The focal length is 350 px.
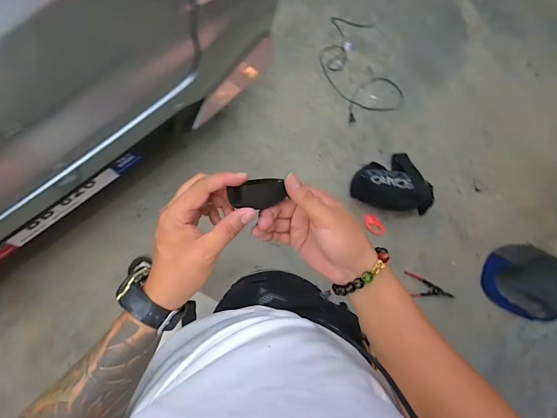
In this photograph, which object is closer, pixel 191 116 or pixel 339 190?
pixel 191 116

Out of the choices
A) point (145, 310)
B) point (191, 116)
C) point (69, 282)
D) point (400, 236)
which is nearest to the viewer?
point (145, 310)

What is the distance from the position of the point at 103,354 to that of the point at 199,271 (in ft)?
0.399

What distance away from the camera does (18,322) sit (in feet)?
4.199

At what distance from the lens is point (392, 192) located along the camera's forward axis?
4.765 ft

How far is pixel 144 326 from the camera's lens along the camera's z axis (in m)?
0.334

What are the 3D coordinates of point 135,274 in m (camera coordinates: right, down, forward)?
(-0.148, 0.068, 0.351)

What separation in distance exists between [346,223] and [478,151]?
4.693ft

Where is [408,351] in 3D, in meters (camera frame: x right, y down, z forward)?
(0.137, 0.150, 0.365)

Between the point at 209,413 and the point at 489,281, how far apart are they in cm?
166.9

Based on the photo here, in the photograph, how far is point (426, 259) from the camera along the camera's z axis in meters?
1.521

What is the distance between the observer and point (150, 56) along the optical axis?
0.682m

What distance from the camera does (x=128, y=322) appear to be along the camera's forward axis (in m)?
0.334

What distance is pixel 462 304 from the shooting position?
1.520 m

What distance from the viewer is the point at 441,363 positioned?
0.349m

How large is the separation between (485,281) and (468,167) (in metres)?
0.515

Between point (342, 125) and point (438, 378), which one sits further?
point (342, 125)

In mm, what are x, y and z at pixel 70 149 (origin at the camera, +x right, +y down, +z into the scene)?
(-435, -124, 713)

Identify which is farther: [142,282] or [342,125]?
[342,125]

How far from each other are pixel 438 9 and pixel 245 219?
62.95 inches

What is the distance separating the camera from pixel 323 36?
150.7 cm

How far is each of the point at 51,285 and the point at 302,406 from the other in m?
1.347

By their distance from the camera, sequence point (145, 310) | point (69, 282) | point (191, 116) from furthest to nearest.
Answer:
point (69, 282), point (191, 116), point (145, 310)
